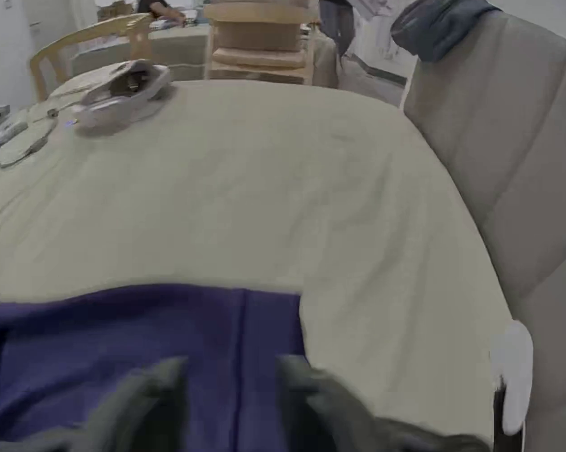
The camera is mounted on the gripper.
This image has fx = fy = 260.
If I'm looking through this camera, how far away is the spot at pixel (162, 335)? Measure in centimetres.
About 18.3 centimetres.
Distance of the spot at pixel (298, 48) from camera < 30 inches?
No.
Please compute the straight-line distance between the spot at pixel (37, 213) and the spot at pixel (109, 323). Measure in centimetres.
About 25.4 centimetres.
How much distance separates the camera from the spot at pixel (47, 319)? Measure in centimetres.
About 15.9 centimetres.
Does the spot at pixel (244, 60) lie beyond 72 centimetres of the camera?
Yes.
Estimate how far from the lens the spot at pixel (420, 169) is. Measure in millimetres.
About 459 millimetres.
